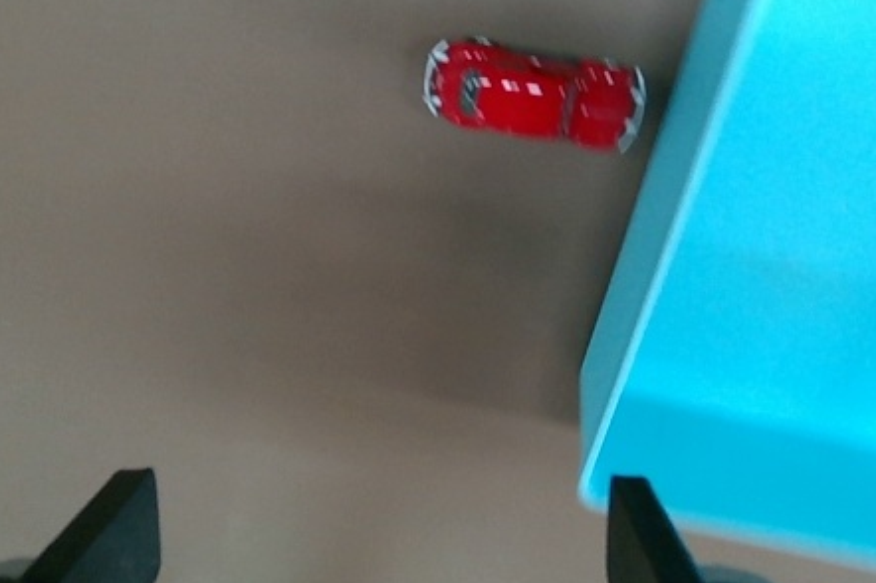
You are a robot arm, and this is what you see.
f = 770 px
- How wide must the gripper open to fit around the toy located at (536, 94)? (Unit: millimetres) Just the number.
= 45
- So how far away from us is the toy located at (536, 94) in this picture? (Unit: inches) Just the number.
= 15.5
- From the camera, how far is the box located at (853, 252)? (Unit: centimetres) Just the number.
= 45.1
